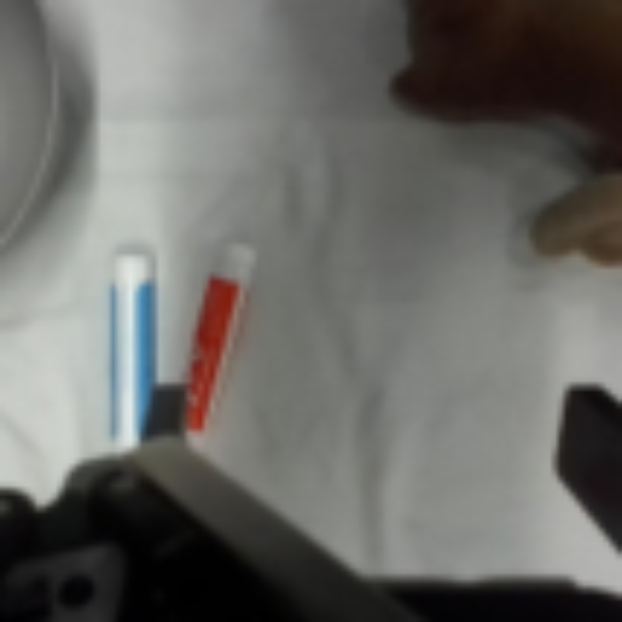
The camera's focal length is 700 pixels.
> Are the camera and the point at (340,229) less than 22 centimetres apart? True or false?
false
> How far does the camera sit from the white table at (427,380) in centimetres?
Roughly 32.3 centimetres.
> Which of the point at (560,37) and the point at (467,392) is the camera farther from?
The point at (467,392) is deeper.
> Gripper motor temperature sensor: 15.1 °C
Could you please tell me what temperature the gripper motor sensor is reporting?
15.1 °C
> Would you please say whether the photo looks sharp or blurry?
The photo looks rather blurry.
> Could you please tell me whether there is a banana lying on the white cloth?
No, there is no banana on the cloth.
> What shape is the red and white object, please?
Long, thin and straight
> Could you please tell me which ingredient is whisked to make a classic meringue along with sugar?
Egg whites
